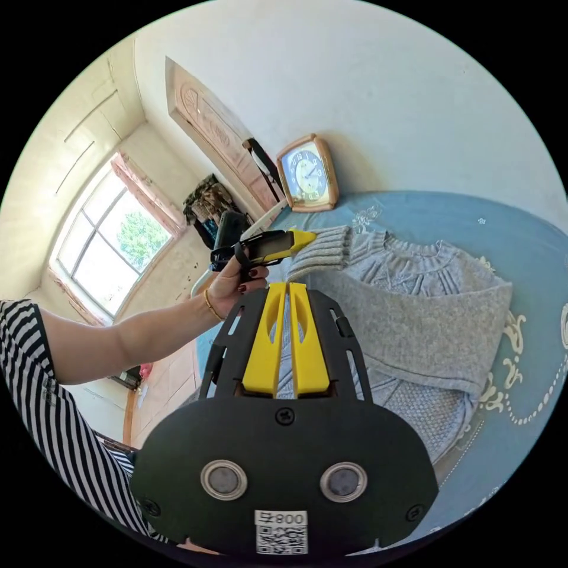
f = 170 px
The camera is separated from the surface at column 172, row 266 by 2.26 m.
The surface at column 165, row 161 has a depth from the camera of 1.66 m.
Relative to the camera, the surface at column 391, row 162 sits at a depth of 0.41 m.
The surface at column 391, row 162 lies at a distance from the surface at column 252, row 350 of about 0.69 m.
Between the surface at column 185, row 381 and the surface at column 252, row 350, the one that comes first in depth is the surface at column 252, row 350.
The surface at column 229, row 170 lies at roughly 1.41 m from the camera.
